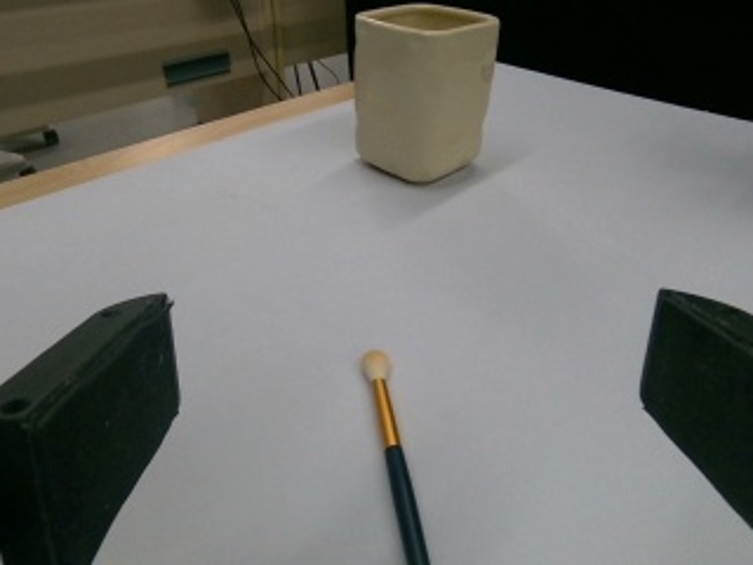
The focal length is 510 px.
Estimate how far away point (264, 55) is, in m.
1.560
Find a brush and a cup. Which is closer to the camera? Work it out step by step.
Brush: pixel (375, 359), depth ≈ 23.4 cm
Cup: pixel (427, 43), depth ≈ 31.7 cm
Comparison: 23.4 < 31.7
Closer: brush
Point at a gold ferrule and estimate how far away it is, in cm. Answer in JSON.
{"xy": [384, 408], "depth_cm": 21.3}
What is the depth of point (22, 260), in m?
0.305
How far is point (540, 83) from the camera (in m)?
0.588
